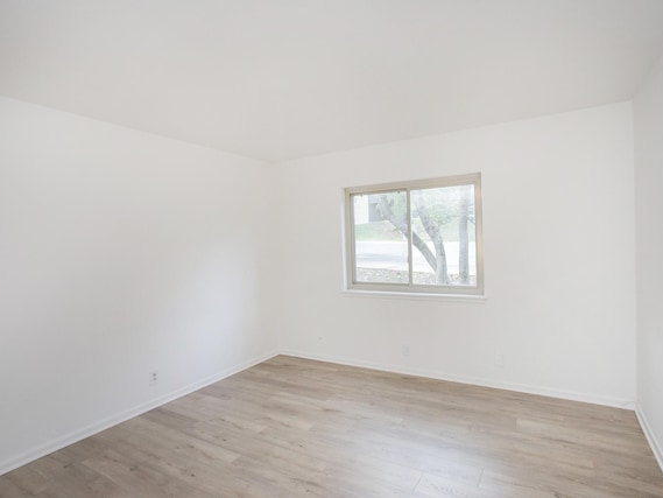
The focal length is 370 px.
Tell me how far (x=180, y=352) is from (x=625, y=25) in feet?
12.8

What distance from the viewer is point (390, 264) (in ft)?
13.8

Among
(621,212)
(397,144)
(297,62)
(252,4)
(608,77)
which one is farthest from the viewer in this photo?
(397,144)

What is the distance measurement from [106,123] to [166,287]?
4.82 ft

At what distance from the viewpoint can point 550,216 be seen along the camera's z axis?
3248 mm

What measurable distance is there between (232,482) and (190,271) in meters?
2.01

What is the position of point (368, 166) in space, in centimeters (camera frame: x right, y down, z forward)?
(41, -91, 410)

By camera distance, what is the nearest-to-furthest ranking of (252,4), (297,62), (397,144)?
1. (252,4)
2. (297,62)
3. (397,144)

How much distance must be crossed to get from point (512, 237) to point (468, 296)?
26.5 inches

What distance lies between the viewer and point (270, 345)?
4644 mm

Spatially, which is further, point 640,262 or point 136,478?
point 640,262

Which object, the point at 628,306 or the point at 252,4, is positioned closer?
the point at 252,4

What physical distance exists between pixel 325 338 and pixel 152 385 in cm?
194

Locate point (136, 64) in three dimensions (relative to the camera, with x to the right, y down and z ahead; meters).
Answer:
(-1.09, -1.03, 2.03)

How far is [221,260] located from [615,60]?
11.7ft

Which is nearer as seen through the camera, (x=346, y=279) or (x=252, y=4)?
(x=252, y=4)

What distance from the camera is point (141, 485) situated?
7.08ft

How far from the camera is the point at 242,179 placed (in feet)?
14.0

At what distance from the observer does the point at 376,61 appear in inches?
83.7

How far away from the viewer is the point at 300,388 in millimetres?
3590

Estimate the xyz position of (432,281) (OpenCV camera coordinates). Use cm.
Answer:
(106, 34, 392)

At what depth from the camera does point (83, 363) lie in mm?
2738

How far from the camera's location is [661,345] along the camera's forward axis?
7.57 ft
